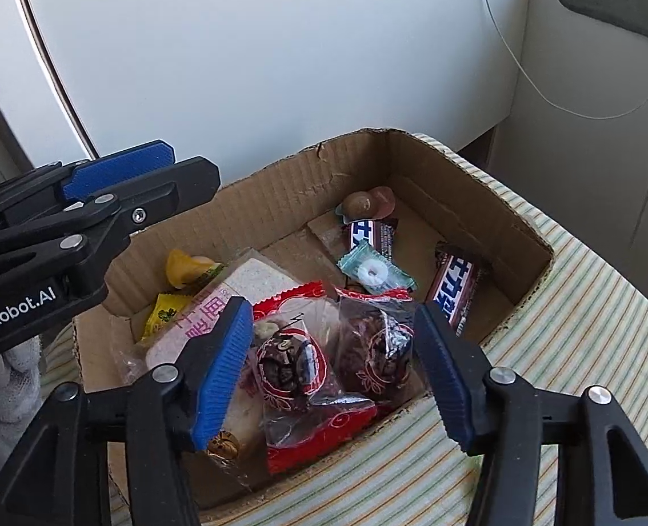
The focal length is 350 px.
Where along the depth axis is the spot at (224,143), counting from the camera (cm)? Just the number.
25.8
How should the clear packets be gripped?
Grip them gently so the thin plastic doesn't tear and the contents aren't crushed.
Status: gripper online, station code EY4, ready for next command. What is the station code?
EY4
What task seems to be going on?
The gripper seems to be picking up or placing wrapped sweets in a cardboard box.
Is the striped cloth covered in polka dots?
No, it has stripes.
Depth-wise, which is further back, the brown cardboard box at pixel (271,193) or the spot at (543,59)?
spot at (543,59)
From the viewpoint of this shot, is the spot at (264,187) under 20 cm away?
no
